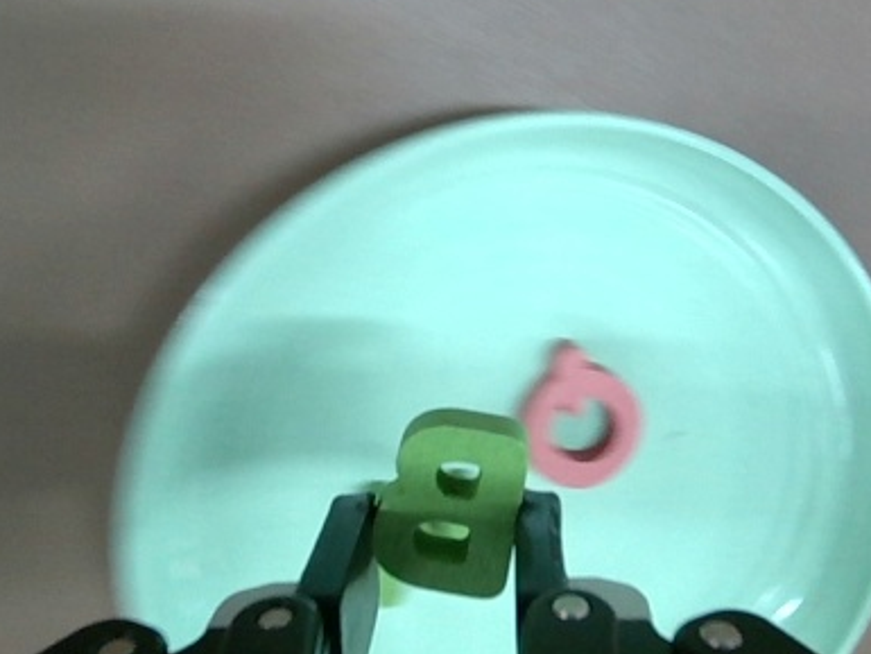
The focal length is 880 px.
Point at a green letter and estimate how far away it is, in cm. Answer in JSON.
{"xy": [455, 503], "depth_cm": 14.6}
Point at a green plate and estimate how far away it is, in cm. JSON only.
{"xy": [722, 265], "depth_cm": 22.9}
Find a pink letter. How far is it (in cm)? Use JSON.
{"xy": [580, 415], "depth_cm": 23.0}
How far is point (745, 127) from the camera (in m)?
0.233
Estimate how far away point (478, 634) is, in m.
0.235
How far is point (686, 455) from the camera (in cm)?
24.0
